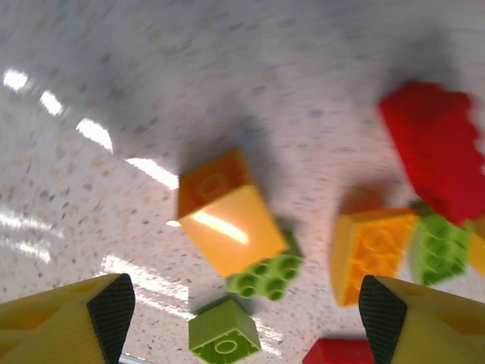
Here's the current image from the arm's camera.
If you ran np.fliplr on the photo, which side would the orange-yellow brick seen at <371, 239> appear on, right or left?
left
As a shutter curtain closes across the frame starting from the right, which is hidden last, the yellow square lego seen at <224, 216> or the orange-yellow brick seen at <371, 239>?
the yellow square lego
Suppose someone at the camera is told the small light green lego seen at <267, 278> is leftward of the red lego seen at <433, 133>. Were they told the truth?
yes
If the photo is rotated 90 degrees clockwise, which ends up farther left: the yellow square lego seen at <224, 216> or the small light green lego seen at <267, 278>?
the small light green lego
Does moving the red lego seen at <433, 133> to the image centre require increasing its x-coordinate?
no
